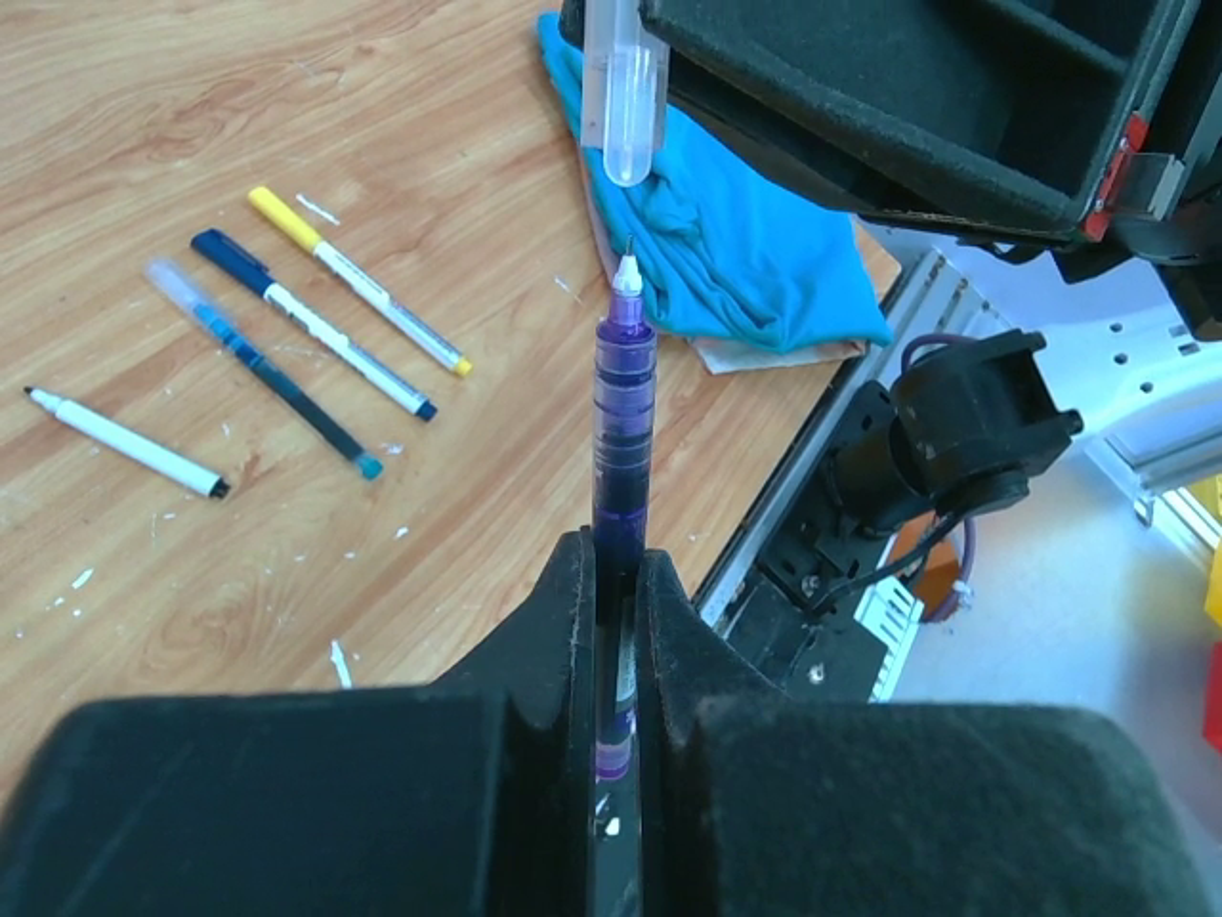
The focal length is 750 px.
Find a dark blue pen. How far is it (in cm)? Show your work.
Position in the image: (163, 272)
Endpoints: (152, 262), (375, 477)
Span in the image = √((375 − 152)² + (477 − 262)²) = 310 px
Physical span ≈ 14.3 cm
Depth = focal length × physical span / span in the image = 750 × 14.3 / 310 = 34.6 cm
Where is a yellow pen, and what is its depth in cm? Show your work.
Position in the image: (264, 201)
Endpoints: (252, 190), (467, 373)
Span in the image = √((467 − 252)² + (373 − 190)²) = 282 px
Physical span ≈ 14.3 cm
Depth = focal length × physical span / span in the image = 750 × 14.3 / 282 = 38.0 cm
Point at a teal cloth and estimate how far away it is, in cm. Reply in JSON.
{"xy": [745, 262], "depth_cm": 51.1}
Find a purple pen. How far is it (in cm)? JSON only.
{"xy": [625, 354], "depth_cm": 10.9}
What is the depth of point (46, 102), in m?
0.356
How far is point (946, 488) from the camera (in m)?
0.392
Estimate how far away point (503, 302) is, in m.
0.434
